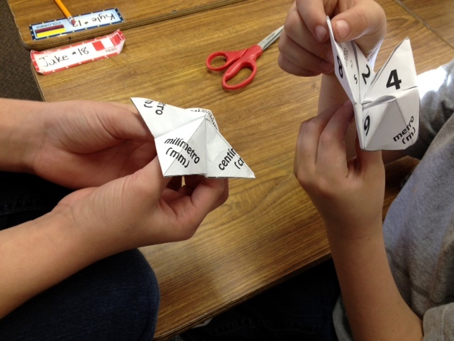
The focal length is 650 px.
How long is the red and white striped label at pixel 77,53 (cm)? Number only.
12.2
What distance is the scissors handle at pixel 241,65 from the camera at (cm)? Number only.
85.1
